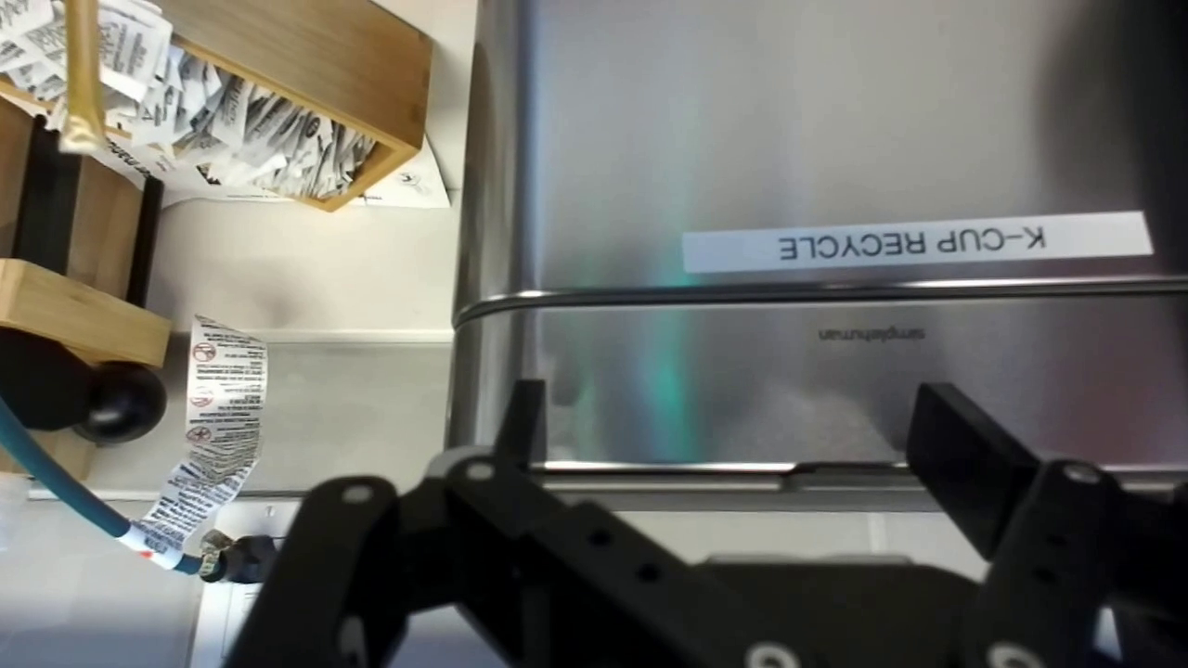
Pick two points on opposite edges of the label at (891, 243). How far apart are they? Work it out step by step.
Physical size ≈ 12.1 cm
Edge pixels: (684, 252), (1147, 233)
Apparent size = √((1147 − 684)² + (252 − 233)²) = 463 px
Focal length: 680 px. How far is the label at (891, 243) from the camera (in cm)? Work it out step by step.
Depth = focal length × physical size ÷ apparent size = 680 × 12.1 ÷ 463 = 17.8 cm
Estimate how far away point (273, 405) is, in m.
0.43
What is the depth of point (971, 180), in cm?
18.8
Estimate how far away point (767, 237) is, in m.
0.19
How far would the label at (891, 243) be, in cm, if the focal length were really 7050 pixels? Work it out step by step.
Depth = focal length × physical size ÷ apparent size = 7050 × 12.1 ÷ 463 = 184.2 cm
